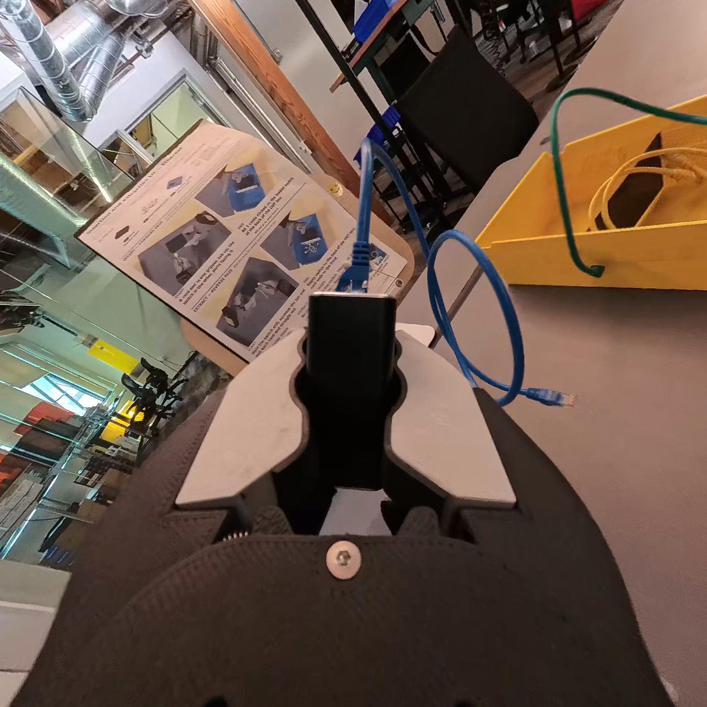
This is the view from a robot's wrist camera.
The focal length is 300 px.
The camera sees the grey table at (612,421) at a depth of 30 cm.
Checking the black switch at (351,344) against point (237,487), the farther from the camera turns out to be the black switch at (351,344).
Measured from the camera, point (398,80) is 243 cm away.
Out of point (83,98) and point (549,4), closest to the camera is point (83,98).
